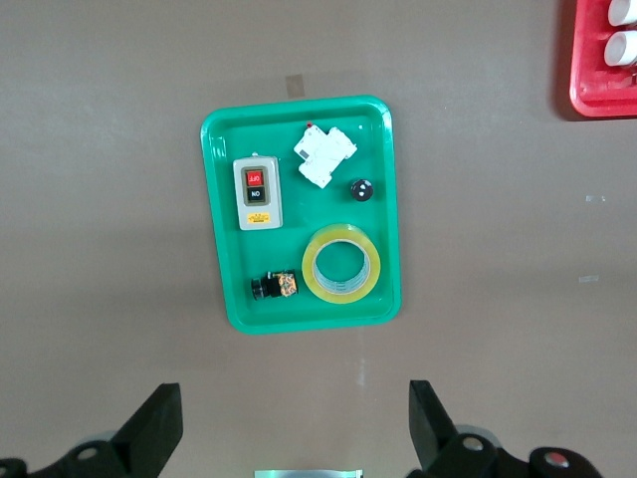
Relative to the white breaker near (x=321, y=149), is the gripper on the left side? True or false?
true
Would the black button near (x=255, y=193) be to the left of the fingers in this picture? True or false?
true
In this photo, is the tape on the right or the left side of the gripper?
right
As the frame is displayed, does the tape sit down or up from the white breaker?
down
